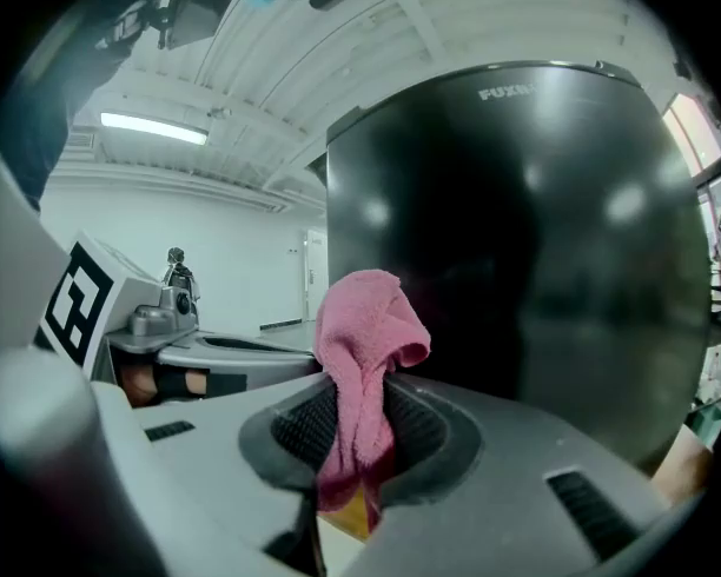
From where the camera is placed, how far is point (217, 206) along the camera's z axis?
2289mm

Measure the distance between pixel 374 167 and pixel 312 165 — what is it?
260.0 cm

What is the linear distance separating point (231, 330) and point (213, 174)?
8.372 feet

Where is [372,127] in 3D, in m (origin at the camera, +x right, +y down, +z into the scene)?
(0.014, -0.182, 0.160)

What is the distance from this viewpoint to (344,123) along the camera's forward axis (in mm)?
180

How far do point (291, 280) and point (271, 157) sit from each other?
2.277 meters

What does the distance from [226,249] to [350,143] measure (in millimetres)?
3215

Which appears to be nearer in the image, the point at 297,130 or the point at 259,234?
the point at 297,130

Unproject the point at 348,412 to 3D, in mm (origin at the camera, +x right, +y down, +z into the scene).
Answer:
(-7, 68, 86)

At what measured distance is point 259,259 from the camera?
2975 millimetres

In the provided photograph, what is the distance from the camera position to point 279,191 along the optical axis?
8.370 feet

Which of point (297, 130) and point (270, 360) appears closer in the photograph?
point (270, 360)

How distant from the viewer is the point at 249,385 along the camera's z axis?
96 mm

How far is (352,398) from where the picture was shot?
0.287ft

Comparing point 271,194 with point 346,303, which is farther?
point 271,194

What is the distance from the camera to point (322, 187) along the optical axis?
265.1 centimetres

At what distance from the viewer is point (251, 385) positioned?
0.317 ft

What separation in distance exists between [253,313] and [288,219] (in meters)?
2.002

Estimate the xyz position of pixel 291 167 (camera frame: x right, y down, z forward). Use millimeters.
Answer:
(-927, -1628, 2033)

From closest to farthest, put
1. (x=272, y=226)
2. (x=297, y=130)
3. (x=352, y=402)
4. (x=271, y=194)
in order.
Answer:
(x=352, y=402) < (x=297, y=130) < (x=271, y=194) < (x=272, y=226)

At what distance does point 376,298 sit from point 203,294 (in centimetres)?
319.9

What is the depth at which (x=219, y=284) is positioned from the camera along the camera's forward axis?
2405 mm

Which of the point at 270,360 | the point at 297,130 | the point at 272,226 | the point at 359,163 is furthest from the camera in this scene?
the point at 272,226
